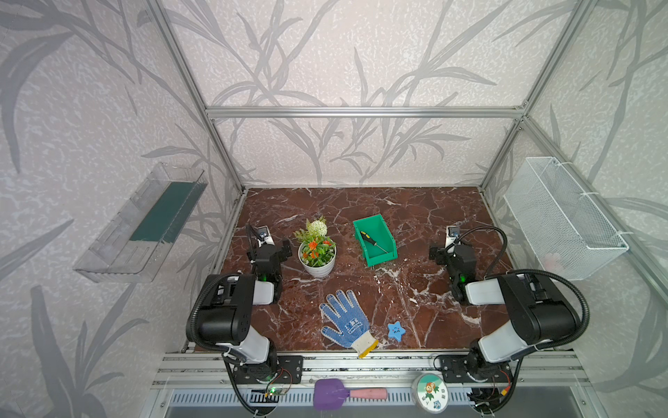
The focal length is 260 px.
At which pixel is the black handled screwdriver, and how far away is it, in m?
(366, 237), 1.030 m
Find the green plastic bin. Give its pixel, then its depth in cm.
(374, 237), 105.3 cm
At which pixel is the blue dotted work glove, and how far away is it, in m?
(354, 332), 0.818 m
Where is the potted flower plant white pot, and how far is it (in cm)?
(316, 252), 82.4 cm
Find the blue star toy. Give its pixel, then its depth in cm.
(396, 330), 81.1 cm
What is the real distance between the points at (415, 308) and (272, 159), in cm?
85.3
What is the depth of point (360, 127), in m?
1.043
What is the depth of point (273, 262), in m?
0.742
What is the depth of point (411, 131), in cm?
106.1
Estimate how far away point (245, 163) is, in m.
1.166
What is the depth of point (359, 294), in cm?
90.1
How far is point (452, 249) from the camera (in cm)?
75.6
